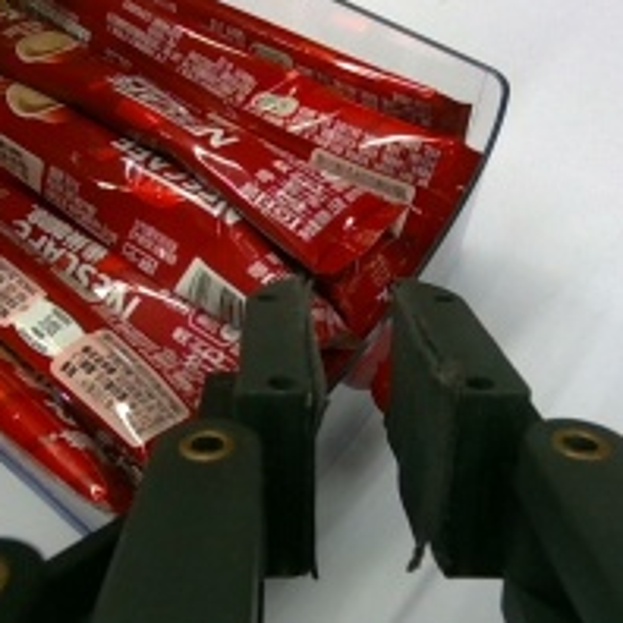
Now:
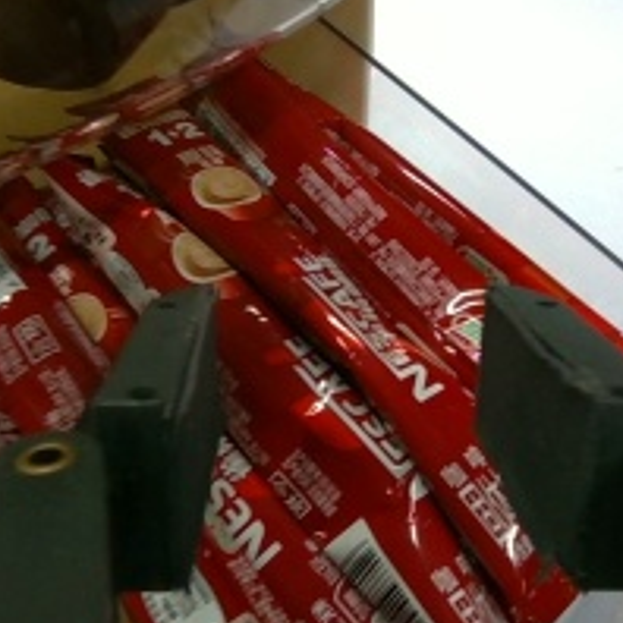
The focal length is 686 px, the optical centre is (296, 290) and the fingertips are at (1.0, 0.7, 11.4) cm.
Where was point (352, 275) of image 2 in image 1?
[163, 87]
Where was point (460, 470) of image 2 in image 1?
[255, 187]
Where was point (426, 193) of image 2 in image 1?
[217, 12]
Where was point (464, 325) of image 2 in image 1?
[260, 100]
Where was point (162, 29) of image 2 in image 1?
out of view
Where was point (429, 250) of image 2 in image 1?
[223, 52]
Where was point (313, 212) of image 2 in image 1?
[124, 49]
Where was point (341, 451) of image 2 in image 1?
[168, 209]
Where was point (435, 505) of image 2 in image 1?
[246, 223]
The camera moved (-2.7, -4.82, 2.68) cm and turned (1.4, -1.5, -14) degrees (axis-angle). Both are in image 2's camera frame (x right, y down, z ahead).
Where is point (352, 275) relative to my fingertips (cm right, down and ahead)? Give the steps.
In image 1: (163, 87)
Lens distortion: small
Without the rotation = (163, 87) rotated by (-1.4, 1.5, 14) degrees = (233, 82)
Shift in y = 82 - 275 = -193 px
Pixels from centre = 82 - 290 = -208 px
Depth = (focal length × move down - pixels from centre × move ahead) / shift = (686 × (-4.82) - (-208) × 2.68) / (-193) = (-3306.52 - (-557.44)) / (-193) = -2749.08 / (-193) = 14.2 cm
Right of the camera = (x - centre x) × depth / focal length = (352 - 296) × 14.2 / 686 = 1.2 cm
Down from the camera = (y - centre y) × depth / focal length = (275 - 290) × 14.2 / 686 = -0.3 cm
From the fingertips = (right, down, depth) - fingertips = (1.2, -0.3, 14.2) - (1.0, 0.7, 11.4) = (0.2, -1.0, 2.8) cm
Between the fingers? no
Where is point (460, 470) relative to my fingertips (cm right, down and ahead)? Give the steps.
In image 1: (255, 187)
Lens distortion: small
Without the rotation = (255, 187) rotated by (-1.4, 1.5, 14) degrees = (297, 199)
Shift in y = 199 - 470 = -271 px
Pixels from centre = 199 - 290 = -91 px
Depth = (focal length × move down - pixels from centre × move ahead) / shift = (686 × (-4.82) - (-91) × 2.68) / (-271) = (-3306.52 - (-243.88)) / (-271) = -3062.64 / (-271) = 11.3 cm
Right of the camera = (x - centre x) × depth / focal length = (460 - 296) × 11.3 / 686 = 2.7 cm
Down from the camera = (y - centre y) × depth / focal length = (470 - 290) × 11.3 / 686 = 3.0 cm
From the fingertips = (right, down, depth) - fingertips = (2.7, 3.0, 11.3) - (1.0, 0.7, 11.4) = (1.7, 2.3, -0.1) cm
Between the fingers? no
